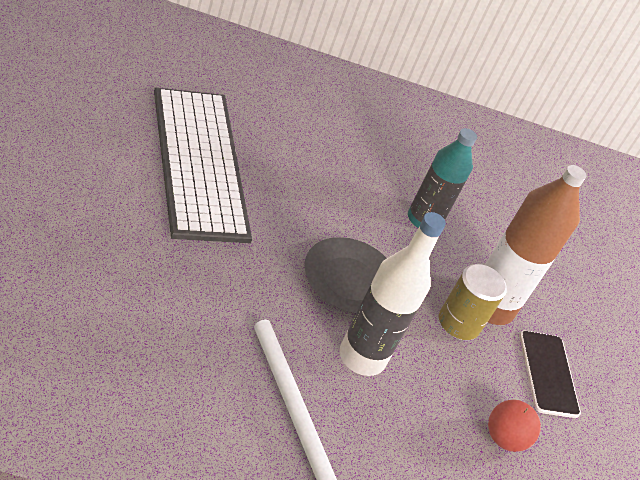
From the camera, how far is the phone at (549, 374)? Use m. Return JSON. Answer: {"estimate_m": 1.58}
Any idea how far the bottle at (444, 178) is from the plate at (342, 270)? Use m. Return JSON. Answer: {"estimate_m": 0.23}
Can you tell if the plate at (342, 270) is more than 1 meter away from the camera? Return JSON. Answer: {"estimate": true}
